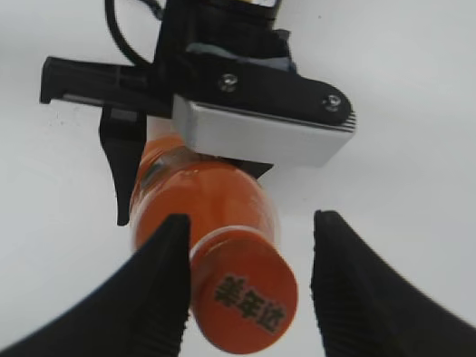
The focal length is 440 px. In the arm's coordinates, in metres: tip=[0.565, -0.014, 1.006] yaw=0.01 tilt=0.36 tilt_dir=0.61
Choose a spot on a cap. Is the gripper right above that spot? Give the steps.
Cap: at (244, 303)
Going straight down, the gripper lands at: (254, 245)
Error right in the image ≈ -0.004 m
Error up in the image ≈ -0.015 m
Image right, in the arm's axes = (cos(yaw), sin(yaw)) = (cos(0.01), sin(0.01)) = (1.000, 0.010)
Image up, in the arm's axes = (-sin(yaw), cos(yaw)) = (-0.010, 1.000)
Move = error right × image right + error up × image up = -0.004 × (1.000, 0.010) + (-0.015) × (-0.010, 1.000) = (-0.004, -0.015) m
New position = tip + move = (0.565, -0.014) + (-0.004, -0.015) = (0.561, -0.029) m
Length of the move = √((-0.004)² + (-0.015)²) = 0.016 m
Lined up (within 0.02 m)? 0.016 < 0.02, so yes
